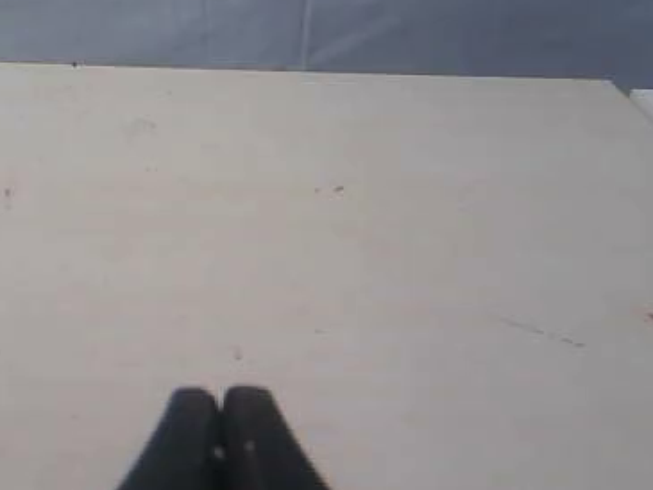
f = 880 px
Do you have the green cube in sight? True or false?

false

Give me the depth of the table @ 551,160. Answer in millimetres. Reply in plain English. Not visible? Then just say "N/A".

It's about 602 millimeters away.

